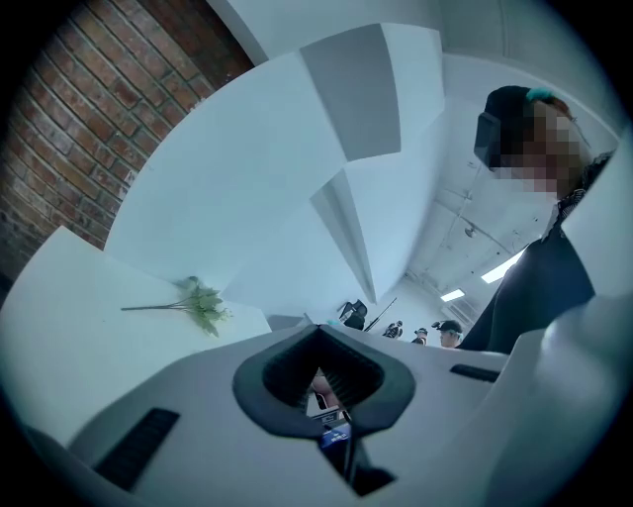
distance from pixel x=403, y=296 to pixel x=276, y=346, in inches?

171.3 inches

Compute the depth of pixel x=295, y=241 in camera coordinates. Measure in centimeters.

70.2 centimeters

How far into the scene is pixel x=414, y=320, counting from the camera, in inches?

128.0 inches

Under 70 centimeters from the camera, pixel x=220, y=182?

yes

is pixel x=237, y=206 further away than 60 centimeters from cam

no

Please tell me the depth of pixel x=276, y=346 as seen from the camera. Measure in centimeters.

7.7 centimeters

